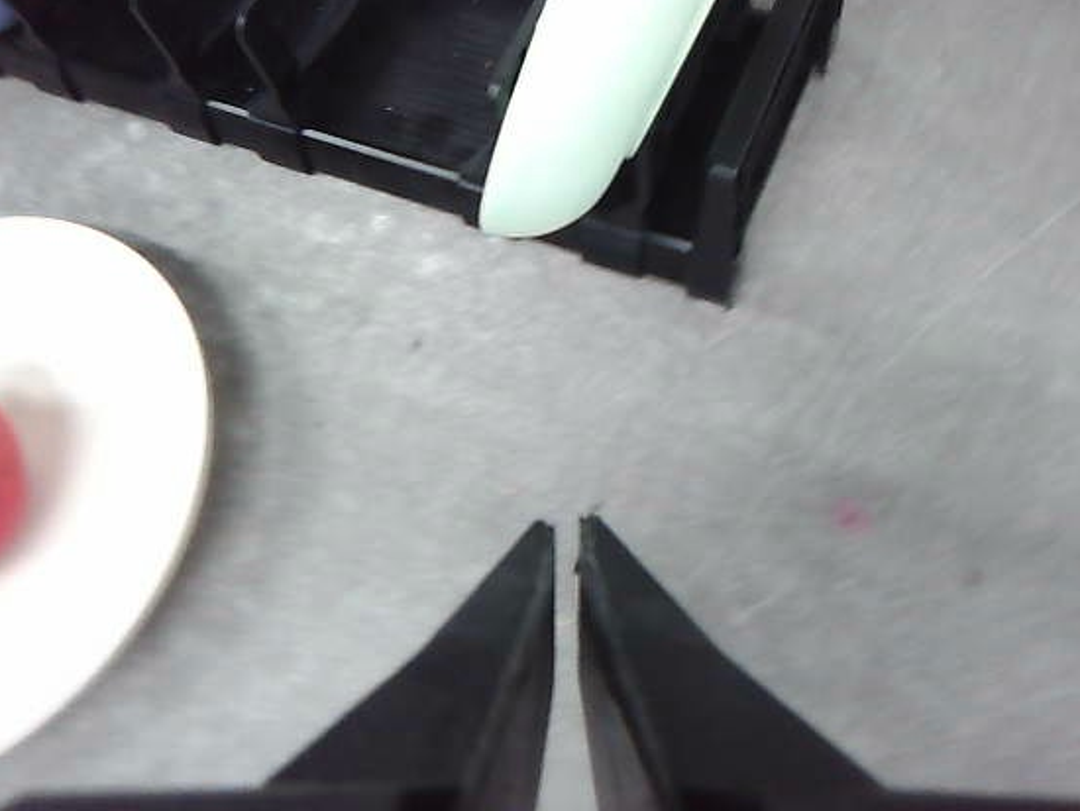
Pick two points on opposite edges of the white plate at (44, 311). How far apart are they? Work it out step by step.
Actual size ≈ 16.9 cm
Edge pixels: (64, 222), (64, 702)
Size in the image = 702 - 222 = 480 px
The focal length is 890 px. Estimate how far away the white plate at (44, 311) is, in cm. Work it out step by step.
Distance = focal length · actual size / size in the image = 890 · 16.9 / 480 = 31.3 cm
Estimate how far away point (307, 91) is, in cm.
33.5
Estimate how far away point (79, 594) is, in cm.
28.7
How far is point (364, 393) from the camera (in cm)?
31.3
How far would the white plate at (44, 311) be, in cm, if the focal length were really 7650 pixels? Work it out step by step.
Distance = focal length · actual size / size in the image = 7650 · 16.9 / 480 = 269.3 cm
